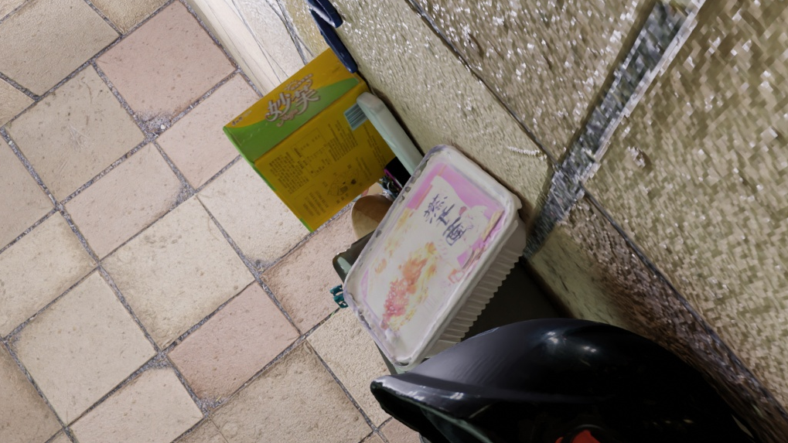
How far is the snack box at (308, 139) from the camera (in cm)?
86.6
